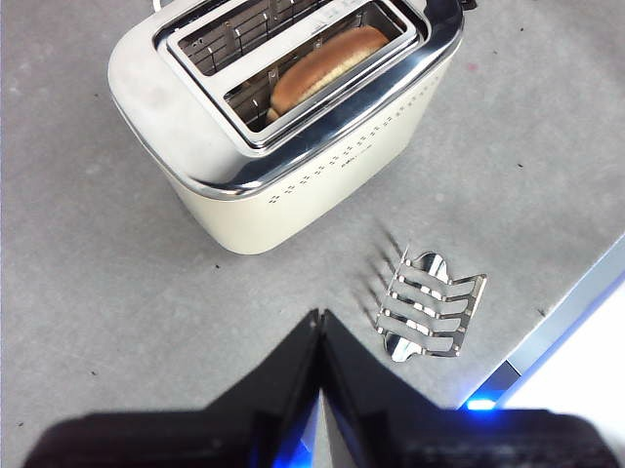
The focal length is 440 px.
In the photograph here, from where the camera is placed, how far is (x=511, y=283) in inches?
18.20

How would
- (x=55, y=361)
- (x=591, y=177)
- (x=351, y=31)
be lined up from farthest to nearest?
1. (x=591, y=177)
2. (x=55, y=361)
3. (x=351, y=31)

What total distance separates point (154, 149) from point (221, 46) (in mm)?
108

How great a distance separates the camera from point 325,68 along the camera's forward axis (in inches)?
12.18

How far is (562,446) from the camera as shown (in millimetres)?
51

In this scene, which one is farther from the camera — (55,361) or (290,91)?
(55,361)

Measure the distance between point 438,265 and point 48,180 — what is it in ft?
1.37

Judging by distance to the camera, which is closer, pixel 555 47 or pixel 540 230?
pixel 540 230

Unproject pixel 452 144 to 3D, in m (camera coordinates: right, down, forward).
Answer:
(0.150, -0.102, 0.505)

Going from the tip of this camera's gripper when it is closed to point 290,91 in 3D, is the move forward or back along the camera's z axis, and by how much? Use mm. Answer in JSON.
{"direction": "forward", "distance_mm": 183}

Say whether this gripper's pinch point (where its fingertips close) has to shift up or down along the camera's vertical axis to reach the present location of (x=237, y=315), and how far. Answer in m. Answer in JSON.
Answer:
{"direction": "down", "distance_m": 0.050}

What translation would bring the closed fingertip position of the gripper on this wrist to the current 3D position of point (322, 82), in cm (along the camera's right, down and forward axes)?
(0.1, -13.5, 18.4)

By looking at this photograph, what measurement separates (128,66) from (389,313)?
31.3 cm

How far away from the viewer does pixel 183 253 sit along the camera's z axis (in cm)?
45.2

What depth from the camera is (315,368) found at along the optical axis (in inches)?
4.29

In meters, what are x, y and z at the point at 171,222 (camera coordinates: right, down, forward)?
(-0.154, -0.012, 0.460)

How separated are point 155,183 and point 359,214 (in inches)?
8.64

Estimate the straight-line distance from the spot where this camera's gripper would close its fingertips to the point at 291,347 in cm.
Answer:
2.1

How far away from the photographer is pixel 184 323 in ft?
1.42

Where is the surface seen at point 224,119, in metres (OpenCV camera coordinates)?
(-0.063, -0.076, 0.291)

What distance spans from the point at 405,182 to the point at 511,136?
0.453 feet

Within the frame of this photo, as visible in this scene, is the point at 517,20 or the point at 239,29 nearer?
the point at 239,29

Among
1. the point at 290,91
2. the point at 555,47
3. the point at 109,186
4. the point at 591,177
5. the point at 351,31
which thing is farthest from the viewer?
the point at 555,47

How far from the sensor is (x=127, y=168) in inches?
18.71

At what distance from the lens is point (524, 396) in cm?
43.0

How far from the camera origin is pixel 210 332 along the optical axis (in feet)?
1.41

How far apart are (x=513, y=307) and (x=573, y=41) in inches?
13.84
